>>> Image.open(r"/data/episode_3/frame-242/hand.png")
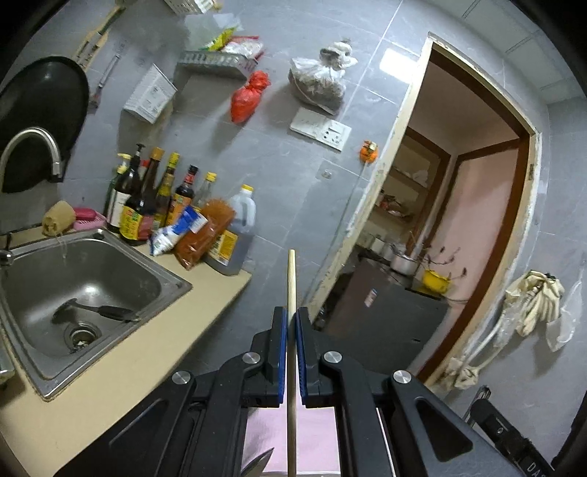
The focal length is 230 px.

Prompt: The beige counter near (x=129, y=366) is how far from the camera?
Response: 222 mm

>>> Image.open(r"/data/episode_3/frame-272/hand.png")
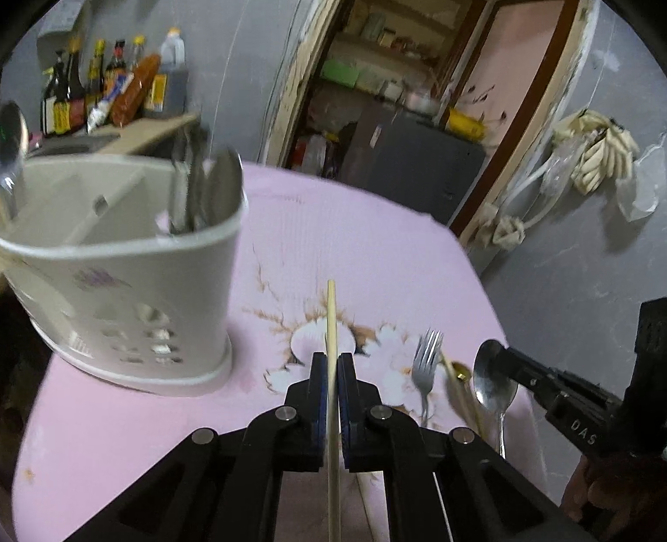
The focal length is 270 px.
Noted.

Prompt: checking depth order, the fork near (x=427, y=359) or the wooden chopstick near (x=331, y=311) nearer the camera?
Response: The wooden chopstick

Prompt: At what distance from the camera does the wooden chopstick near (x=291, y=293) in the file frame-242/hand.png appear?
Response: 141 mm

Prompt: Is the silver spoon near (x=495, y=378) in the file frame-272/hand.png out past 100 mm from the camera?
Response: Yes

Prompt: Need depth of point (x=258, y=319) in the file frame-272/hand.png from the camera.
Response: 208 mm

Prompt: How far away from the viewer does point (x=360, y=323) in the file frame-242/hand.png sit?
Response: 1162 mm

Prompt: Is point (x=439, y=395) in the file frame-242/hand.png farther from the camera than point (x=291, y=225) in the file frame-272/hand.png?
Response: Yes

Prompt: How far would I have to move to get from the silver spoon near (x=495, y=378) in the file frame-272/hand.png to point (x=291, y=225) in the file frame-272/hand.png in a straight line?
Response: 258 mm

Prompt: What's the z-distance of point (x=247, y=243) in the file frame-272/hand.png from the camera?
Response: 260 mm

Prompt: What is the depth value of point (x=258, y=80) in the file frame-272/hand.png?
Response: 531 mm

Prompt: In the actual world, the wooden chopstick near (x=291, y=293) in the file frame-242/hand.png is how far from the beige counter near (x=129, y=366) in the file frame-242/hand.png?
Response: 267 mm

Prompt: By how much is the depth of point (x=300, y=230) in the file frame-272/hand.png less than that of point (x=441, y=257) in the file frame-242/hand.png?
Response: 1123 mm

